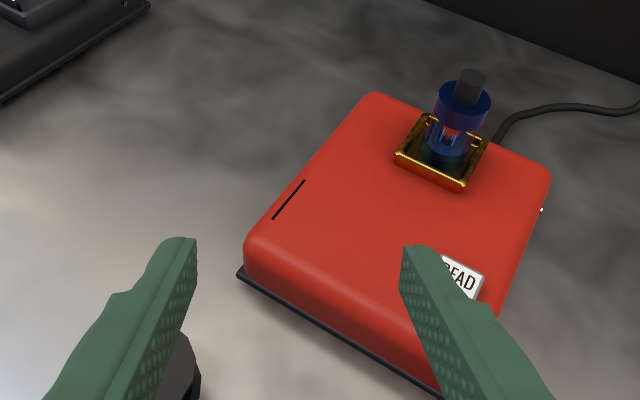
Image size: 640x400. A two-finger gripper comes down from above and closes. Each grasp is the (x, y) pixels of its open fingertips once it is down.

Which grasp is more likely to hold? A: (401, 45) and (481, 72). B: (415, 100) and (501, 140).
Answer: B

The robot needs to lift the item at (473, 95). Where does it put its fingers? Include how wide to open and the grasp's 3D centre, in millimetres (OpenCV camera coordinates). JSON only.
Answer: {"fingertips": [[407, 110], [498, 144]], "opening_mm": 47, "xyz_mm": [66, -36, 251]}

